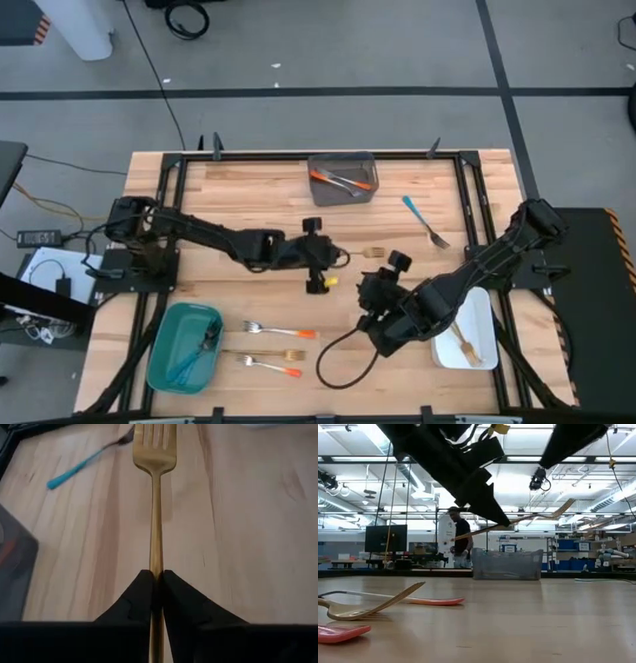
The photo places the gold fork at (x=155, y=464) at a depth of 12.3 centimetres.
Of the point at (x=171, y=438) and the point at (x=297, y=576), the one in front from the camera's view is the point at (x=171, y=438).
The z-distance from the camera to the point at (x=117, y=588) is 23.0 centimetres.
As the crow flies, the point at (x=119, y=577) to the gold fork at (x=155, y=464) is 14.7 centimetres.
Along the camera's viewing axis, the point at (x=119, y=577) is 23.7 centimetres out.
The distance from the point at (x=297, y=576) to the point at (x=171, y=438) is 16.2 centimetres.
